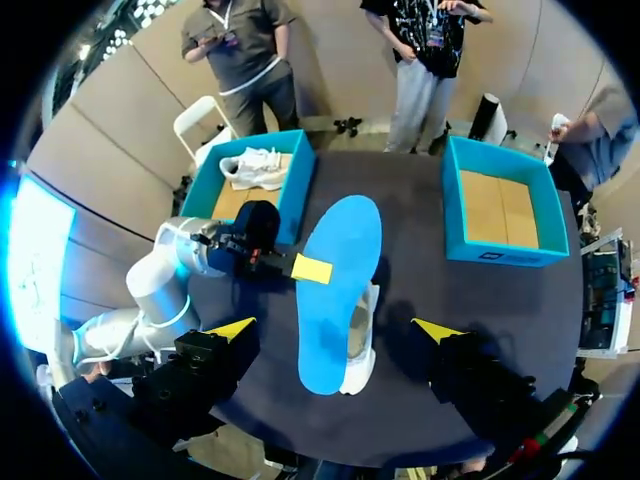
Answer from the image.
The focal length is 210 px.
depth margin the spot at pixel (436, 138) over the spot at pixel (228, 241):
126.6cm
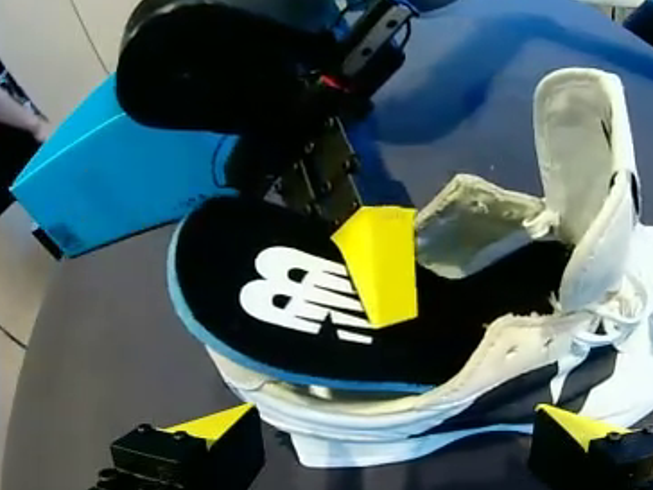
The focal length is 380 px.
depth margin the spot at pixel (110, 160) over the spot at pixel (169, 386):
7.1cm
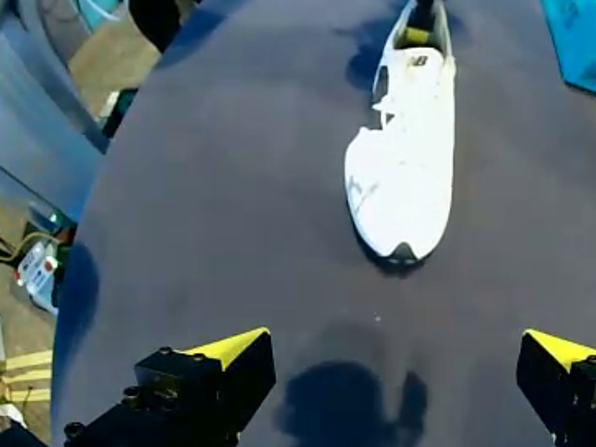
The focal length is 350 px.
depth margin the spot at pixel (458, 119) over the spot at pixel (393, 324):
6.5cm
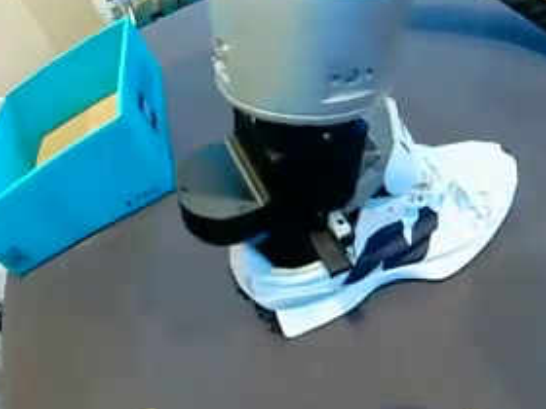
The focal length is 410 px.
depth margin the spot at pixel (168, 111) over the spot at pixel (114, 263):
17.0cm
